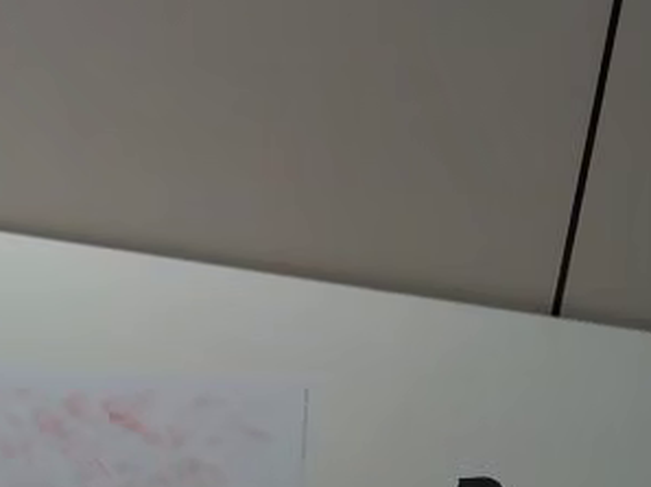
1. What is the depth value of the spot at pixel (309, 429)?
16.0 inches
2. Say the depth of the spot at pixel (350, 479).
14.9 inches
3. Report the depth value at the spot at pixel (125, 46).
19.5 inches
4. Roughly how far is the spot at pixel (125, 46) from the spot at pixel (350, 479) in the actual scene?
10.9 inches
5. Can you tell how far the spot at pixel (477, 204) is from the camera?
19.2 inches
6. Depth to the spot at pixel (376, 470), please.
15.1 inches
